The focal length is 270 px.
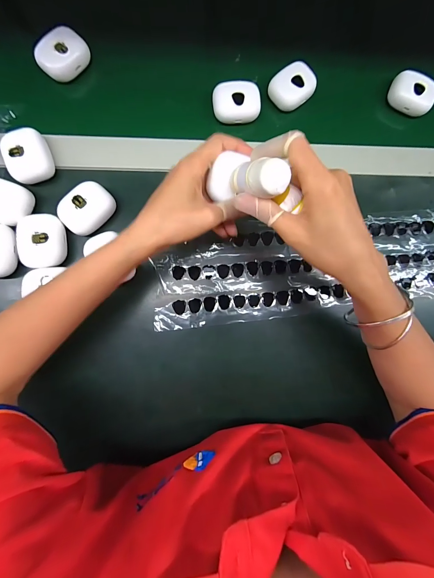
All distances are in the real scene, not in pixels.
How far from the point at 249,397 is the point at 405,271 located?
0.841ft

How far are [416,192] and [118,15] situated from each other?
49.6 centimetres

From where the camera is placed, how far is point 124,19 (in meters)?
0.383

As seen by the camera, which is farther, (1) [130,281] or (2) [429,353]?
(1) [130,281]

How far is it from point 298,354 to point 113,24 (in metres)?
0.538

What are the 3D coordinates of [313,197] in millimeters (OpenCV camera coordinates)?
(67, -65, 182)

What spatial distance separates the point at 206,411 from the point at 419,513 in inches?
8.30

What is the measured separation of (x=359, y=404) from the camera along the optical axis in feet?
1.073

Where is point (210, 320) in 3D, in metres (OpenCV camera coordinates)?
(-0.007, 0.035, 0.335)

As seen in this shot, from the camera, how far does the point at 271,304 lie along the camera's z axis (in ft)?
1.115

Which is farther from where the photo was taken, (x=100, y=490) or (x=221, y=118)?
(x=221, y=118)

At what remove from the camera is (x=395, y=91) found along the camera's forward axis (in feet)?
1.106

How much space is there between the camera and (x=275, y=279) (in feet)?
1.111

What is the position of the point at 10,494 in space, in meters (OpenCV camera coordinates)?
(-0.130, 0.128, 0.188)

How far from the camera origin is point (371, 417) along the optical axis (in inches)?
12.68

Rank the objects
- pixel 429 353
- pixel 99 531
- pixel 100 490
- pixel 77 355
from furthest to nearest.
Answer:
pixel 77 355
pixel 429 353
pixel 100 490
pixel 99 531

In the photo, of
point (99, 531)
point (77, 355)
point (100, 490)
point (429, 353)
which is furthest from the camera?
point (77, 355)

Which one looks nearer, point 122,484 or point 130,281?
point 122,484

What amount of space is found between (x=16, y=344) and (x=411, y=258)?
17.20 inches

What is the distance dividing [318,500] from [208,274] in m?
0.230

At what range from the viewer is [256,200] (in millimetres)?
198

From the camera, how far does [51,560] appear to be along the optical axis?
17.6cm

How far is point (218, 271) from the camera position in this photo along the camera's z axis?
13.17 inches
